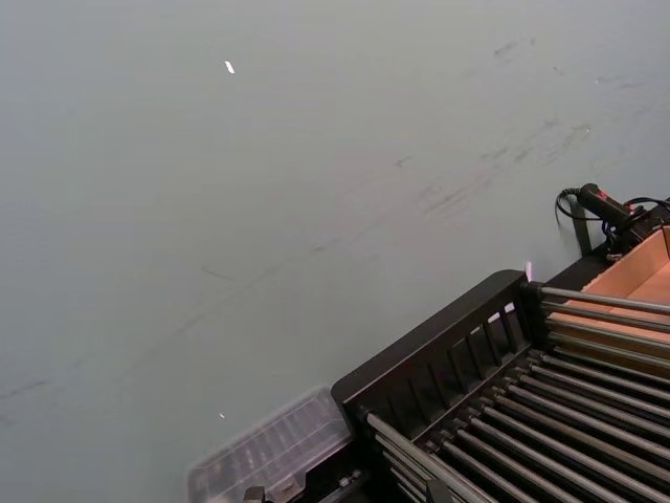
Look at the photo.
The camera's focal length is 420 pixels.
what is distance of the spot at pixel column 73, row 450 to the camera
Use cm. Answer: approximately 33.4 cm
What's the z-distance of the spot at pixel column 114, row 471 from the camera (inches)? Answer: approximately 13.7 in
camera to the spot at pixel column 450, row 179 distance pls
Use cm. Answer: approximately 45.9 cm
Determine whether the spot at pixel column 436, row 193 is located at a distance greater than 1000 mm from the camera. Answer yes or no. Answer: no
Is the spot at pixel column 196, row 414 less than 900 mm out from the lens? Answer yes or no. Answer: yes
